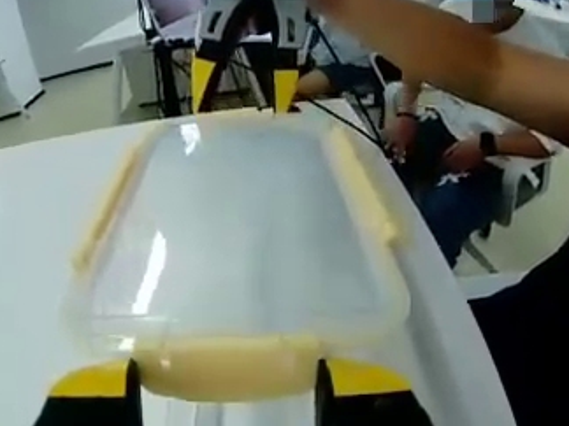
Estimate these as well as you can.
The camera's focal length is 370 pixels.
In this image, the depth of pixel (153, 14) is roughly 65.8 centimeters.
Pixel (21, 42) is at a depth of 315.5 centimeters.
Between pixel (67, 65) and pixel (436, 304), the one that comes first in depth is pixel (436, 304).
The distance from the camera to pixel (315, 153) is 24.1 centimeters.
